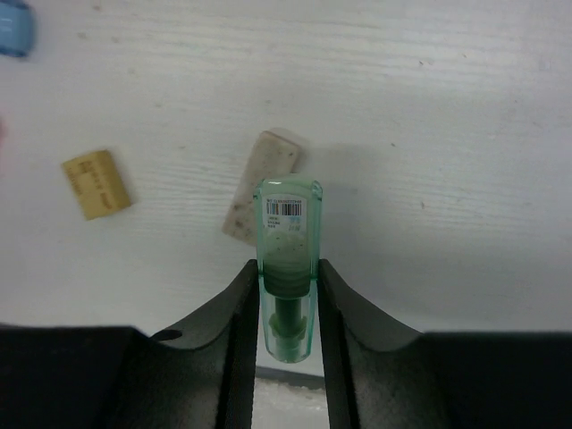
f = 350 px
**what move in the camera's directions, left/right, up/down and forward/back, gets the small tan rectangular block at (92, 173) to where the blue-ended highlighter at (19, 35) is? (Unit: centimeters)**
left by 2.9; up by 6.5; back by 1.2

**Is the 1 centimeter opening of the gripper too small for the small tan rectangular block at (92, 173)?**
yes

